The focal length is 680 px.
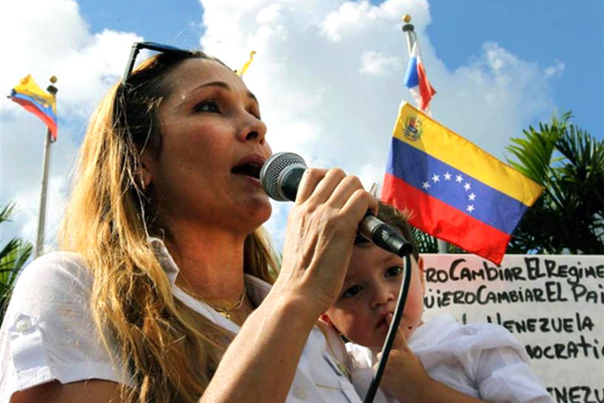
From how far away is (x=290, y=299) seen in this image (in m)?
1.37

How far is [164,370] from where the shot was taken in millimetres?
1479

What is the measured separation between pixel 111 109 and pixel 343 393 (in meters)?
1.15

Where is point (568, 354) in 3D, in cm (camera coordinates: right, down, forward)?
(157, 90, 403)

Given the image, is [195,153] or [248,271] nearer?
[195,153]

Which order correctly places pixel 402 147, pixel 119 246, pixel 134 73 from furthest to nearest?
1. pixel 402 147
2. pixel 134 73
3. pixel 119 246

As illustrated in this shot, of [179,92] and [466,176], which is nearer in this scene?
[179,92]

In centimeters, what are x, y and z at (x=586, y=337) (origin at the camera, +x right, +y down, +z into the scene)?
(169, 81, 407)

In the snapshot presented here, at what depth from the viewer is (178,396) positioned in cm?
146

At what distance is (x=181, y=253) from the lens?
2062mm

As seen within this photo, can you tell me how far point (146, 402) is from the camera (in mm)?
1423

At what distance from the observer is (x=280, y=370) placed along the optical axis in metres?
1.30

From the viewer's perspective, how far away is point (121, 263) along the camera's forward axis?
5.73 feet

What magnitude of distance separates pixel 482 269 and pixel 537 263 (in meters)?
0.34

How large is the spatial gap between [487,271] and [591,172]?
6745 millimetres

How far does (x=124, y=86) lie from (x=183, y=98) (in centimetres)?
26

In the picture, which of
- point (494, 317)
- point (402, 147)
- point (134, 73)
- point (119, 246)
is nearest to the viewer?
point (119, 246)

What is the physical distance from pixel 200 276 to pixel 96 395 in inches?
28.8

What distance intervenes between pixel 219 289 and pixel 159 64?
78 cm

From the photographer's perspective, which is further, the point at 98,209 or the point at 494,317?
the point at 494,317

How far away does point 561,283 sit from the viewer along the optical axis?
4.22m

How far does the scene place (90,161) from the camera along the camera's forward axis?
2174 mm

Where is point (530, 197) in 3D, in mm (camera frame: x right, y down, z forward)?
(2017, -33, 6047)
